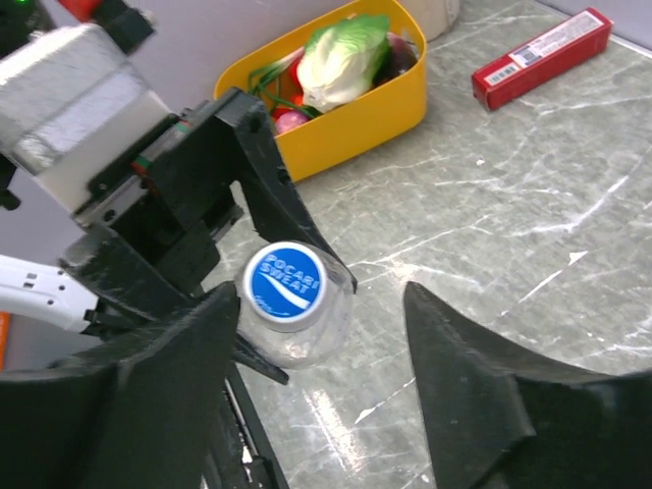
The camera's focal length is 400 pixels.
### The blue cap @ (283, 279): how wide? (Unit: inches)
1.1 in or so.

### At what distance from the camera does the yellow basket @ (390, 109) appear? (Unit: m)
Approximately 0.552 m.

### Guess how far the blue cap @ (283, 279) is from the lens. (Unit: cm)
Looks like 14.2 cm.

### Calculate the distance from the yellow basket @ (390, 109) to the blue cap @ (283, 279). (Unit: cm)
I'd say 46.5 cm.

